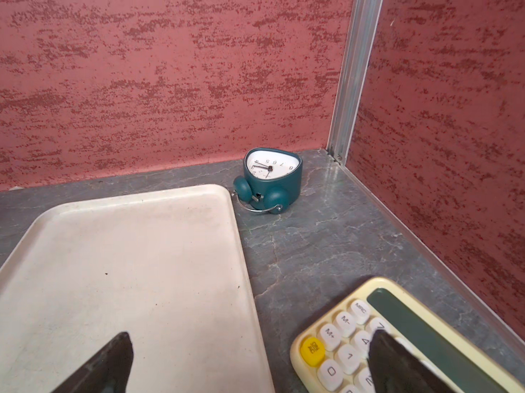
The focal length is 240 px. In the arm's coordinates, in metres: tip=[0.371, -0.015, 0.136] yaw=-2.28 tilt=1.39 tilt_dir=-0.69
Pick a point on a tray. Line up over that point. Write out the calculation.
Tray: at (130, 261)
Where the gripper would land: below the picture
Offset right in the picture ~ -0.142 m
Offset up in the picture ~ 0.151 m
Picture right, in the arm's axes = (cos(yaw), sin(yaw)) = (cos(-2.28), sin(-2.28)) = (-0.651, -0.759)
Picture up, in the arm's axes = (-sin(yaw), cos(yaw)) = (0.759, -0.651)
Move = offset right * picture right + offset up * picture up = -0.142 * (-0.651, -0.759) + 0.151 * (0.759, -0.651) = (0.207, 0.009) m
New position = tip + move = (0.371, -0.015) + (0.207, 0.009) = (0.578, -0.006) m
Distance to move = sqrt(0.207**2 + 0.009**2) = 0.207 m
Lined up to begin with (within 0.02 m)? 0.207 >= 0.02, so no
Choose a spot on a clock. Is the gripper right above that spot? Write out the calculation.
Clock: at (270, 178)
Where the gripper would land: below the picture
Offset right in the picture ~ 0.030 m
Offset up in the picture ~ 0.240 m
Picture right, in the arm's axes = (cos(yaw), sin(yaw)) = (cos(-2.28), sin(-2.28)) = (-0.651, -0.759)
Picture up, in the arm's axes = (-sin(yaw), cos(yaw)) = (0.759, -0.651)
Move = offset right * picture right + offset up * picture up = 0.030 * (-0.651, -0.759) + 0.240 * (0.759, -0.651) = (0.163, -0.179) m
New position = tip + move = (0.371, -0.015) + (0.163, -0.179) = (0.534, -0.194) m
Distance to move = sqrt(0.163**2 + (-0.179)**2) = 0.242 m
Lined up (within 0.02 m)? 0.242 >= 0.02, so no
